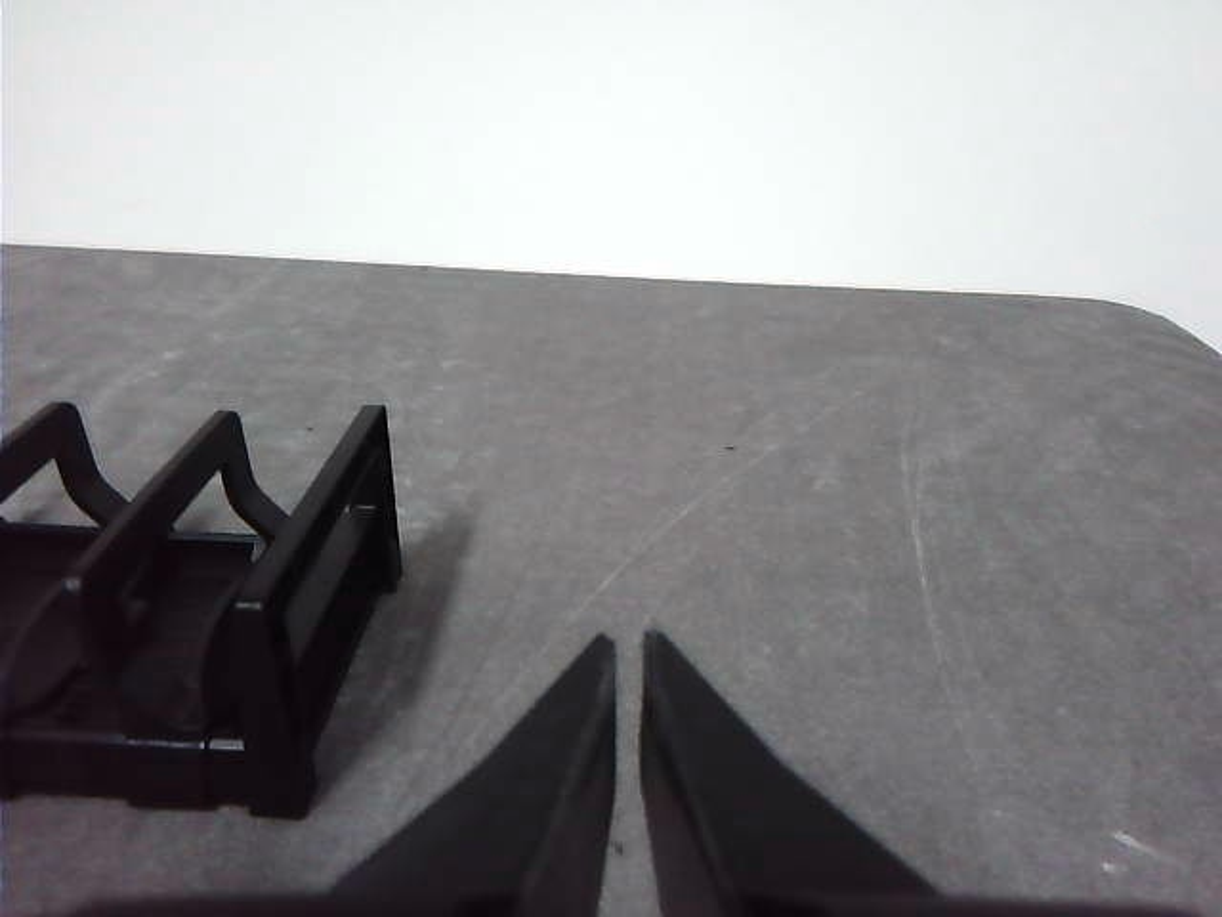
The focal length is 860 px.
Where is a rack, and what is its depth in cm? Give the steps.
Location: (210, 629)
Edges: (197, 807), (202, 425)
Span in the image = √((202 - 197)² + (807 - 425)²) = 382 px
Real span ≈ 12.3 cm
Depth = focal length · real span / span in the image = 860 · 12.3 / 382 = 27.7 cm
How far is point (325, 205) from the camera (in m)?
0.701
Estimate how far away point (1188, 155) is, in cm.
68.1
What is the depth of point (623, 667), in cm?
31.6
